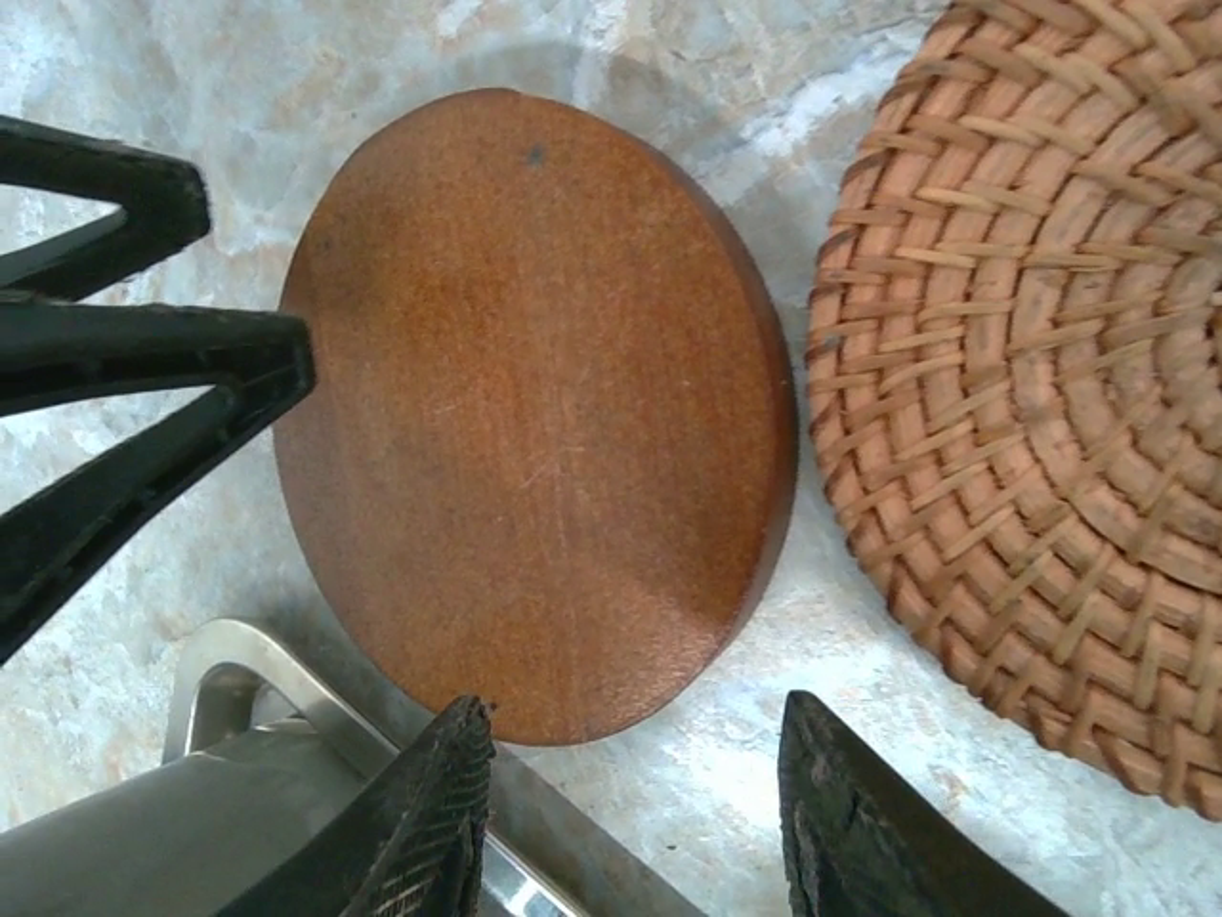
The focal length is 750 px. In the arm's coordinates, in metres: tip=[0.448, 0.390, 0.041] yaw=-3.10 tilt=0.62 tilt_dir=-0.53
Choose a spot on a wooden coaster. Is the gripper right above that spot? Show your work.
Wooden coaster: pixel (541, 449)
Spot straight below the gripper: (700, 677)
Offset right in the image ~ -0.028 m
Offset up in the image ~ 0.033 m
Image right, in the arm's axes = (cos(yaw), sin(yaw)) = (cos(-3.10), sin(-3.10)) = (-0.999, -0.042)
Image up, in the arm's axes = (-sin(yaw), cos(yaw)) = (0.042, -0.999)
Move = offset right * image right + offset up * image up = -0.028 * (-0.999, -0.042) + 0.033 * (0.042, -0.999) = (0.029, -0.032) m
Goal = tip + move = (0.448, 0.390) + (0.029, -0.032) = (0.477, 0.358) m
Distance to move = sqrt(0.029**2 + (-0.032)**2) = 0.043 m
Lined up (within 0.02 m)? 0.043 >= 0.02, so no
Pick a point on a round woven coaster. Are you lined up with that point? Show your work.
Round woven coaster: pixel (1016, 400)
Spot straight below the gripper: (700, 677)
Offset right in the image ~ 0.040 m
Offset up in the image ~ 0.041 m
Image right, in the arm's axes = (cos(yaw), sin(yaw)) = (cos(-3.10), sin(-3.10)) = (-0.999, -0.042)
Image up, in the arm's axes = (-sin(yaw), cos(yaw)) = (0.042, -0.999)
Move = offset right * image right + offset up * image up = 0.040 * (-0.999, -0.042) + 0.041 * (0.042, -0.999) = (-0.038, -0.043) m
Goal = tip + move = (0.448, 0.390) + (-0.038, -0.043) = (0.410, 0.347) m
Distance to move = sqrt((-0.038)**2 + (-0.043)**2) = 0.057 m
Lined up (within 0.02 m)? 0.057 >= 0.02, so no
